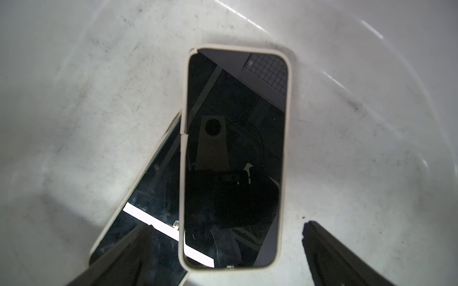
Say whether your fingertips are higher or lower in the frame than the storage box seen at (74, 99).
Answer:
lower
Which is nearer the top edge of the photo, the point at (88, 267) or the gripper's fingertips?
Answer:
the gripper's fingertips
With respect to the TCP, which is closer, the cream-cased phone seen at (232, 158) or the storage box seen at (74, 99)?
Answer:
cream-cased phone
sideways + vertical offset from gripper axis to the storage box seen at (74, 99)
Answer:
11.9 cm to the left, 5.9 cm up
